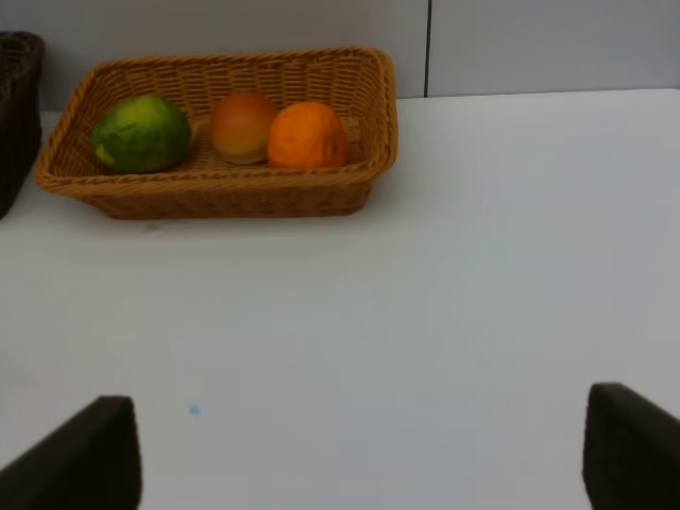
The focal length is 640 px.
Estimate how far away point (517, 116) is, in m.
0.674
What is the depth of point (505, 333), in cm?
47.4
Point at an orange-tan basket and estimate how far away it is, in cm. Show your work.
Position in the image: (223, 197)
Edge pixels: (45, 145), (398, 128)
Span in pixels = sqrt((398 - 45)^2 + (145 - 128)^2) = 353 px
True span ≈ 30.0 cm
Distance from the camera = focal length * true span / span in pixels = 640 * 30.0 / 353 = 54.4 cm
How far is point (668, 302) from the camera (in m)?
0.488
